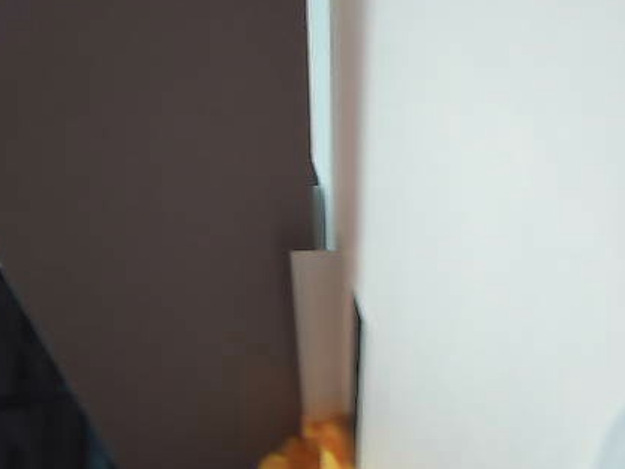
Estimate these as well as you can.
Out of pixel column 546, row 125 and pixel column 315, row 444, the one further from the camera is pixel column 315, row 444.
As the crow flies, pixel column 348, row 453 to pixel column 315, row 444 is 8.3 cm.
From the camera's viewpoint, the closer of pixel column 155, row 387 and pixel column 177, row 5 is pixel column 177, row 5.
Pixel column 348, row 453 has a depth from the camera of 89.4 cm.
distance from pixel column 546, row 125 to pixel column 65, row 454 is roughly 585.4 cm
